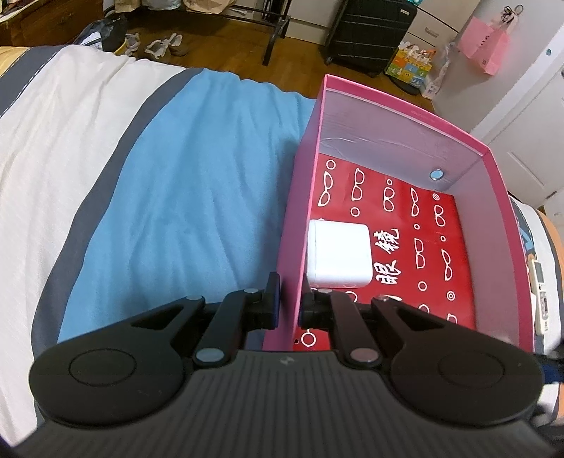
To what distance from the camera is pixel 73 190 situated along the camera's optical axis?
198mm

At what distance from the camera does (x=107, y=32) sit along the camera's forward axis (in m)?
0.52

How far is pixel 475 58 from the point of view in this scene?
87.5 cm

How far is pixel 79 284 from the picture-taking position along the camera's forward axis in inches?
6.60

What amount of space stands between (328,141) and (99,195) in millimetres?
236

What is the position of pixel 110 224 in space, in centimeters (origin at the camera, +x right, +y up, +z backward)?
(-15.7, -0.8, -19.8)

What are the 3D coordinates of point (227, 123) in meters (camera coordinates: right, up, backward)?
(-0.065, 0.105, -0.281)

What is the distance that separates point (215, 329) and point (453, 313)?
0.23 m

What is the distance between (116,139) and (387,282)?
1.028 feet

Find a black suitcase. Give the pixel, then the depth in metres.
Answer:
(369, 31), 1.030 metres

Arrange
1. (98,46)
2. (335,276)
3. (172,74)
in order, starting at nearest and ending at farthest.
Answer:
(335,276) → (172,74) → (98,46)

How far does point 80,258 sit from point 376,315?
0.759 feet

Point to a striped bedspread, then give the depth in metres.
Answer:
(183, 197), 0.228 metres

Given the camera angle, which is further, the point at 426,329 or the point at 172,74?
the point at 172,74

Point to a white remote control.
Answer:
[539, 299]

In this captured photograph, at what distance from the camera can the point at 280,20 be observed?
1050mm

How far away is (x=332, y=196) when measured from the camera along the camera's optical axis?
24.9 centimetres

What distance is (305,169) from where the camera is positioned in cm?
17.3

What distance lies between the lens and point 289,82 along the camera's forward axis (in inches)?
41.63

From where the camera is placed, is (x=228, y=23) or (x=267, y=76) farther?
(x=228, y=23)
